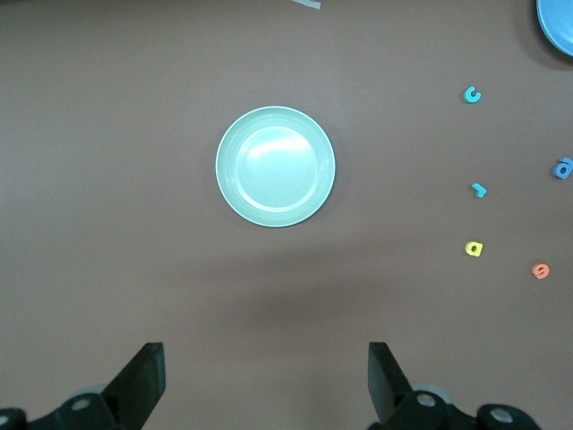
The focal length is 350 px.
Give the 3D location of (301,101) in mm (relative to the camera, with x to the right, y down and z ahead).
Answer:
(20, -196, 579)

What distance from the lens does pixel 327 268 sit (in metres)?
0.614

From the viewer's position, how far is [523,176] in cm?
58.8

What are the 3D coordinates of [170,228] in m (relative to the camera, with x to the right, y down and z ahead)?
(-0.209, 0.018, 0.611)

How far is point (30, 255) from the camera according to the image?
62.3cm

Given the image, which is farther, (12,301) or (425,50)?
(12,301)

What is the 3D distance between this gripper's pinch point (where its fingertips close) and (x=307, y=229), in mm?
446

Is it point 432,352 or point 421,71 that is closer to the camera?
point 421,71

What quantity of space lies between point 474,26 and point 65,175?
28.82 inches

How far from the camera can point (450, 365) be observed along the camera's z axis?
632mm

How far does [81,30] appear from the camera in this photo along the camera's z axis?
22.47 inches

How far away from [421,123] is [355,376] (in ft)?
1.531

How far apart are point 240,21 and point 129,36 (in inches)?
7.35

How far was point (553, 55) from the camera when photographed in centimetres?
56.2

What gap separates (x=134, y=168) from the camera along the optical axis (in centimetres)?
59.9

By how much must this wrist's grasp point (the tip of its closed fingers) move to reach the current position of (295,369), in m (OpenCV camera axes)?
(0.021, 0.216, 0.476)

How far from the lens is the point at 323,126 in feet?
1.917

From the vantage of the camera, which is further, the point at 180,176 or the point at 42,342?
the point at 42,342

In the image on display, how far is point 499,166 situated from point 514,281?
8.16 inches

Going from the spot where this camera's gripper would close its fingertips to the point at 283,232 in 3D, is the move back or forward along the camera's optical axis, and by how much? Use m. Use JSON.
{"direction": "forward", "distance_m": 0.444}

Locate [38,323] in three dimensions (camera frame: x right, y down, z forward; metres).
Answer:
(-0.467, 0.195, 0.639)

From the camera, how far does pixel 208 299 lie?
62.6 centimetres

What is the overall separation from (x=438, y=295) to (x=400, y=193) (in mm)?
196

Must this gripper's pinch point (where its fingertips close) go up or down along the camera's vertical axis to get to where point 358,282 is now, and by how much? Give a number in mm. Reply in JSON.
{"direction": "down", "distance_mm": 51}

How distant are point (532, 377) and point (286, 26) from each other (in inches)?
29.85
